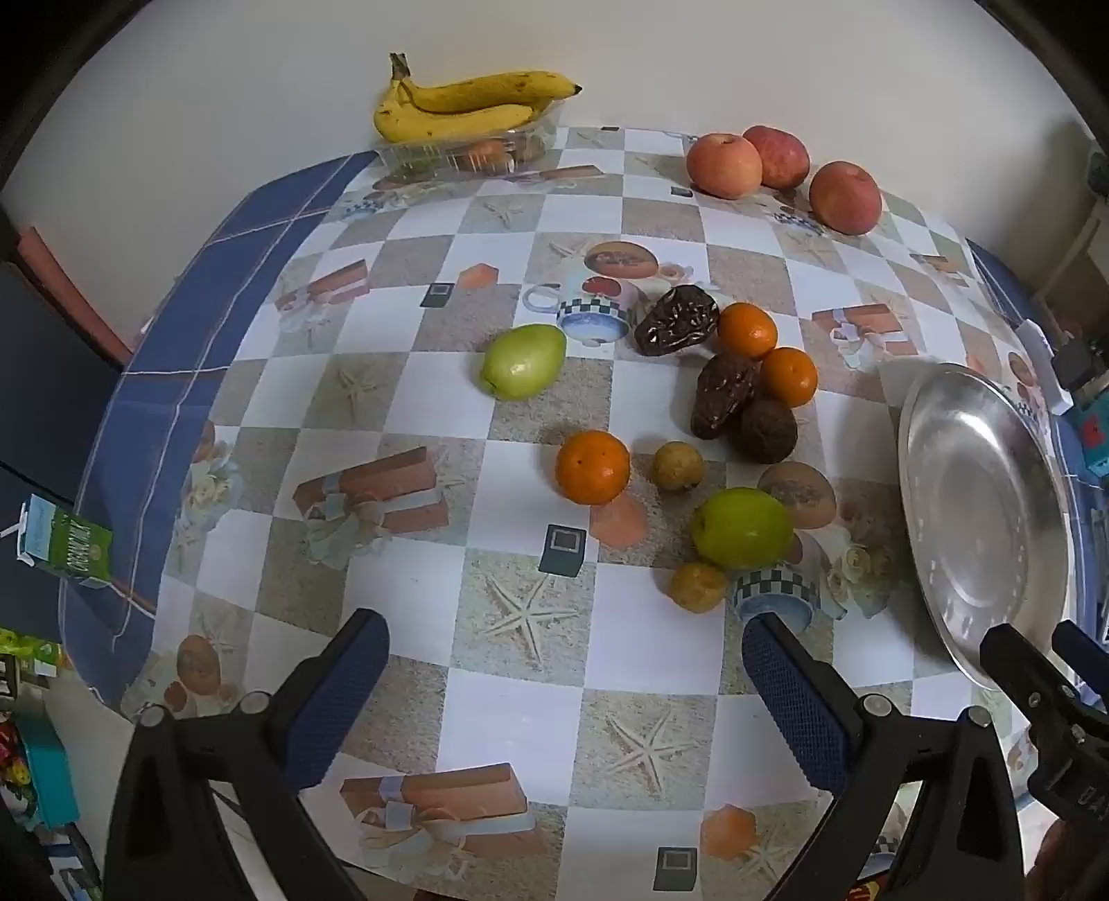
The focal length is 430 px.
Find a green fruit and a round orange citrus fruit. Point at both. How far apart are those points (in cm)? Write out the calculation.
Green fruit: pixel (741, 530), depth ≈ 17.6 cm
Round orange citrus fruit: pixel (595, 464), depth ≈ 19.5 cm
Difference in the image plane ≈ 7.0 cm
Depth difference = 19.5 − 17.6 = 1.9 cm
Straight-line distance = √(difference in the image plane² + depth difference²) = √(7.0² + 1.9²) = 7.3 cm
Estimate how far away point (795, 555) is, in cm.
20.1
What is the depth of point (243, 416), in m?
0.250
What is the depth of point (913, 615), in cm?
18.2
